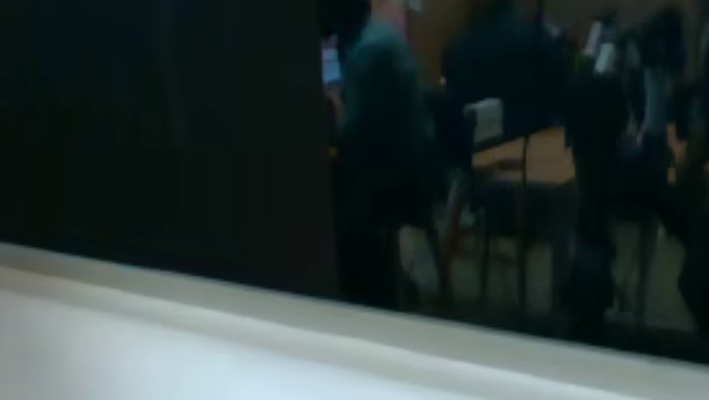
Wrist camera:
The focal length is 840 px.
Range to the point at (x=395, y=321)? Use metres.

0.681 metres

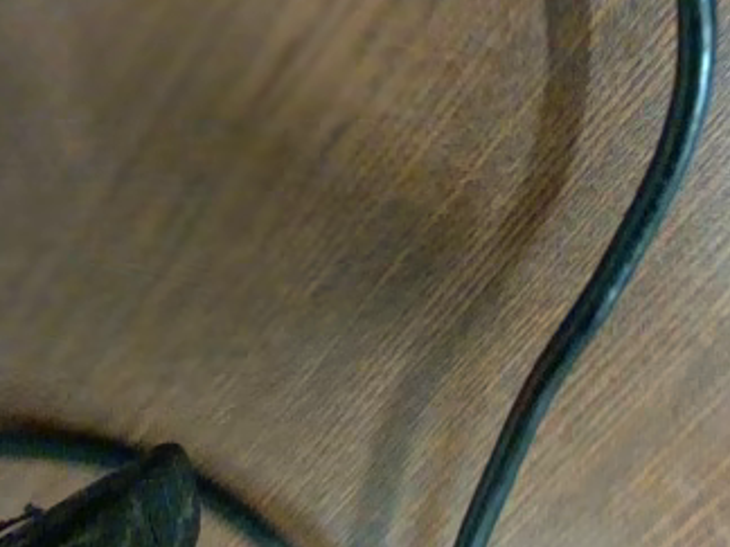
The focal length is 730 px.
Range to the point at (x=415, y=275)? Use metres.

0.138 metres

